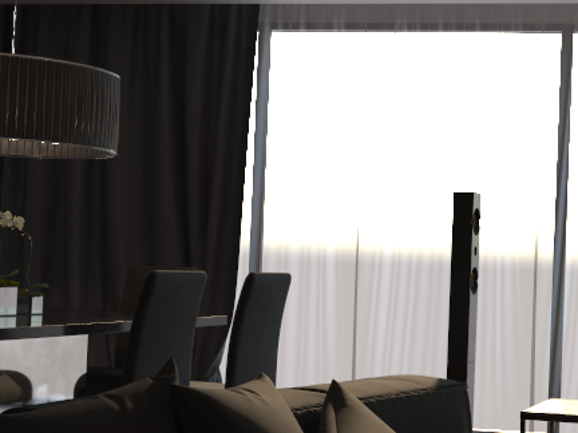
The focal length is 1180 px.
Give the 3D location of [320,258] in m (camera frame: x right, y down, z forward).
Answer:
(0.20, 0.26, 7.30)

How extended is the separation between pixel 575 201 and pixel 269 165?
74.8 inches

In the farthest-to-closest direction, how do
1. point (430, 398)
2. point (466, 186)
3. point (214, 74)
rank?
point (214, 74), point (466, 186), point (430, 398)

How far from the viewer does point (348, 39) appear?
730cm

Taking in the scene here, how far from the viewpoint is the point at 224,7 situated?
291 inches

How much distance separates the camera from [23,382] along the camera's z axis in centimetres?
486

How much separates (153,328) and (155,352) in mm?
91

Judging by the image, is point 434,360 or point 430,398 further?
point 434,360

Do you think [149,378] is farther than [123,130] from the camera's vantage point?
No

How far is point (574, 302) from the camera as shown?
6.73 m

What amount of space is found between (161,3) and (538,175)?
2.43m

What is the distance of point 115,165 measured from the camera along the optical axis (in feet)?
24.6

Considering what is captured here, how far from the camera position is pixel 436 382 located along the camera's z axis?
3.51 metres

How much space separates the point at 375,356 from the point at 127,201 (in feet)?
5.90

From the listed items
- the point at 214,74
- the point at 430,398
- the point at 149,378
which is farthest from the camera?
the point at 214,74

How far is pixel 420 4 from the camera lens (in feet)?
23.5

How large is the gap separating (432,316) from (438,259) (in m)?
0.34

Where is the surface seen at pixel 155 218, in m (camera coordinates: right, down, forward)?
(-0.79, 0.02, 7.44)

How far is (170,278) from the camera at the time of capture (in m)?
4.07

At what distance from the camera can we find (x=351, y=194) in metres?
7.24

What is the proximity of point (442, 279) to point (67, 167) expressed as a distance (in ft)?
7.82

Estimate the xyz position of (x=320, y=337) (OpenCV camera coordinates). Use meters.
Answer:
(0.19, 0.74, 7.26)
